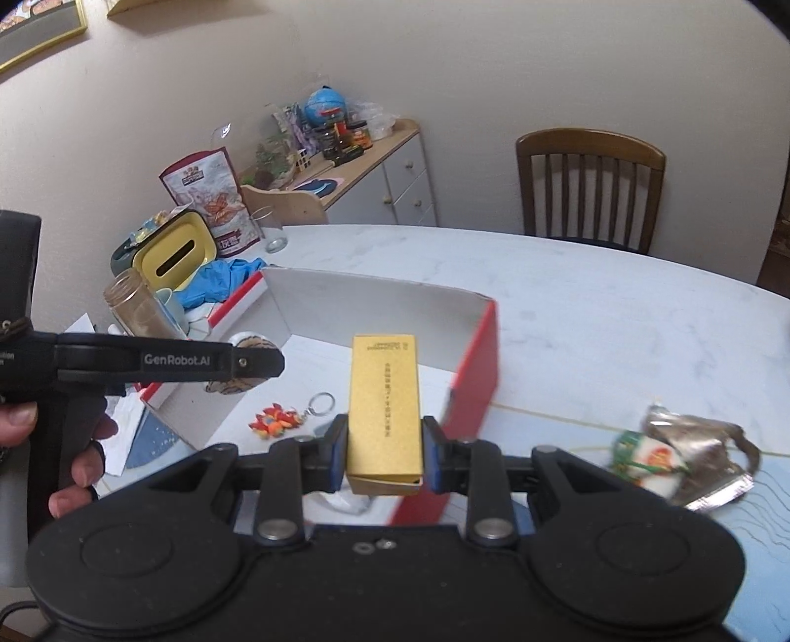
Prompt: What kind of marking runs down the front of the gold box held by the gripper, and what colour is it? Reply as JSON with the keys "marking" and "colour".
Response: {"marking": "a line of small printed characters", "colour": "dark"}

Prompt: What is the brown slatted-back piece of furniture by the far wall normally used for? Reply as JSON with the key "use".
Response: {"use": "sitting on"}

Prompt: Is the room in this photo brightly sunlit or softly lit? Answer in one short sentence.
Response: The room is softly lit, with no bright sunlight.

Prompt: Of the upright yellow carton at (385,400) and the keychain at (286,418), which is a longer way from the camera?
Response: The keychain.

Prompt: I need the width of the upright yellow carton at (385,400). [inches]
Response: 1.1 inches.

